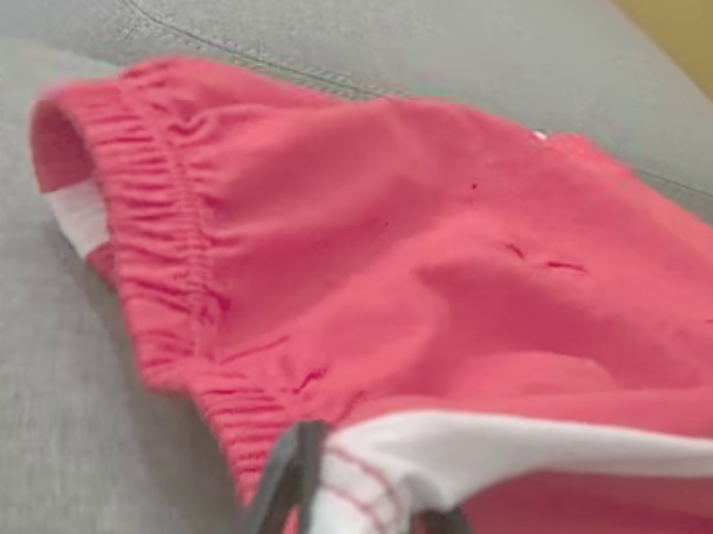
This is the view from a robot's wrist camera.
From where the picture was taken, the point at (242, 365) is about 17 centimetres away.
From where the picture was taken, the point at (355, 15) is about 54 centimetres away.
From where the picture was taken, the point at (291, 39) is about 50 centimetres away.
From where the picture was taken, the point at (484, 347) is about 19 centimetres away.
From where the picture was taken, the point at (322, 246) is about 20 centimetres away.
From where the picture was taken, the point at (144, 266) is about 17 centimetres away.
